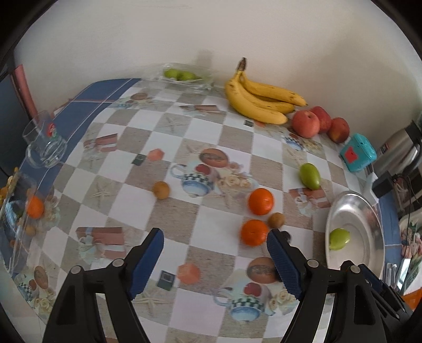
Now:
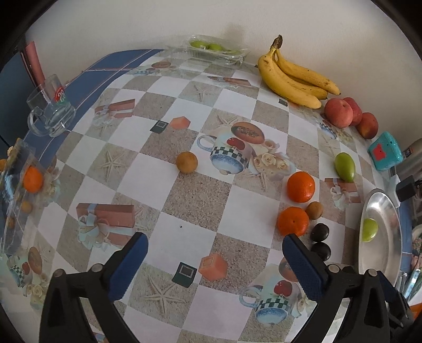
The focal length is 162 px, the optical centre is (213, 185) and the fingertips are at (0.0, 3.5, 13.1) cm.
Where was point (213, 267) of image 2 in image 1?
[188, 274]
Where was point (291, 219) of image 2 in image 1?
[250, 231]
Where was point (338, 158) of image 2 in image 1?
[302, 169]
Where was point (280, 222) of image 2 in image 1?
[243, 234]
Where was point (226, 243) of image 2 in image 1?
[198, 254]
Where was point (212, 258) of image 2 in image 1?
[187, 266]
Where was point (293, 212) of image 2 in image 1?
[252, 224]
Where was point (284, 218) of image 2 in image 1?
[245, 230]
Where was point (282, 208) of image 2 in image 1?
[245, 221]
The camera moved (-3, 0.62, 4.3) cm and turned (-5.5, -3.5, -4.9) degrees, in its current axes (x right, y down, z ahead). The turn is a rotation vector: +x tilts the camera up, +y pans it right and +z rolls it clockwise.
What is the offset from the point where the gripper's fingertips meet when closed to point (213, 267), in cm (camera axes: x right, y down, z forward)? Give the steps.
Same point in image 1: (188, 274)
Lens distortion: too large to triangulate
Estimated depth ≈ 15.9 cm
Right of the camera ≈ -0.1 cm
Down from the camera ≈ 8.8 cm
From the fingertips = (right, down, depth) − fingertips = (-0.1, 8.8, 15.9) − (0.0, 3.5, 13.1) = (-0.1, 5.3, 2.8) cm
Between the fingers? no
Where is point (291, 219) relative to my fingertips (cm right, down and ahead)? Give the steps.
Same point in image 1: (250, 231)
Lens distortion: too large to triangulate
Estimated depth ≈ 16.2 cm
Right of the camera ≈ 8.6 cm
Down from the camera ≈ 3.7 cm
From the fingertips = (right, down, depth) − fingertips = (8.6, 3.7, 16.2) − (0.0, 3.5, 13.1) = (8.6, 0.2, 3.1) cm
Between the fingers? no
